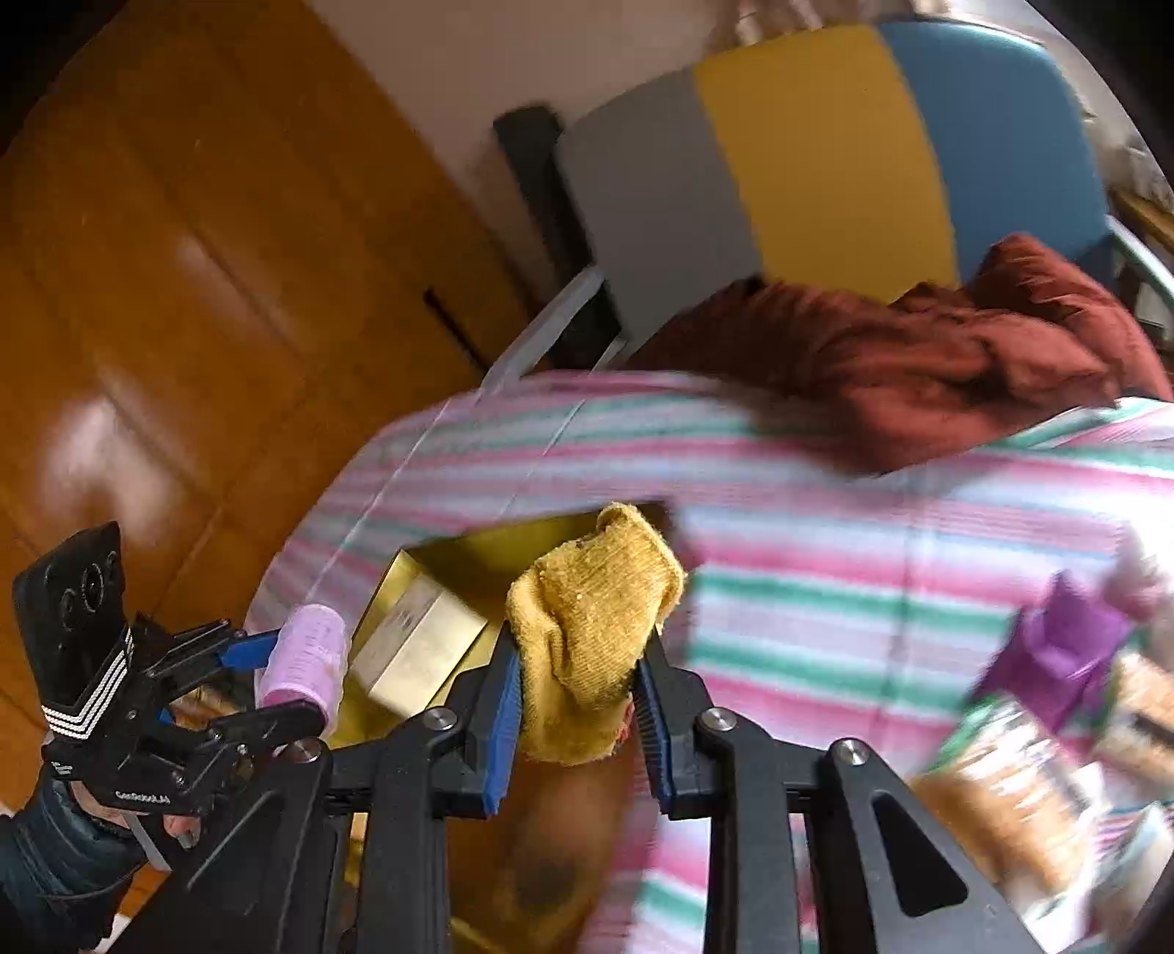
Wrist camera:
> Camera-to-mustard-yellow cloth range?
10.4 cm
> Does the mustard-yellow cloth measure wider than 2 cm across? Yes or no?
yes
